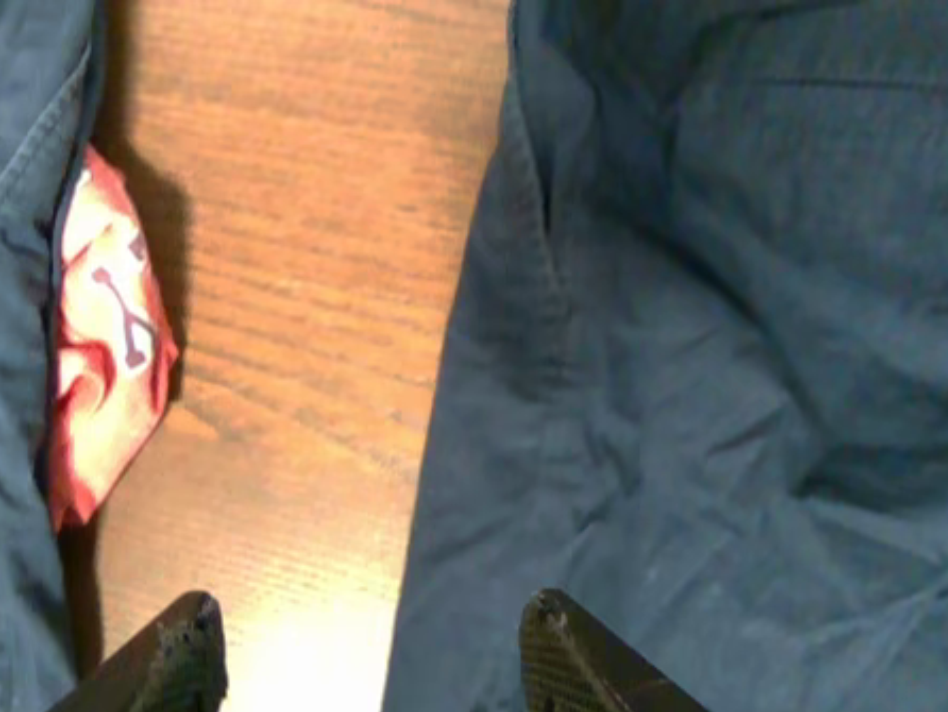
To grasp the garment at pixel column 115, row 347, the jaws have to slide left.
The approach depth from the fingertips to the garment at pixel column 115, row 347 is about 6.8 inches.
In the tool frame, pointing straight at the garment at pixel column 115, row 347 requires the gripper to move down.
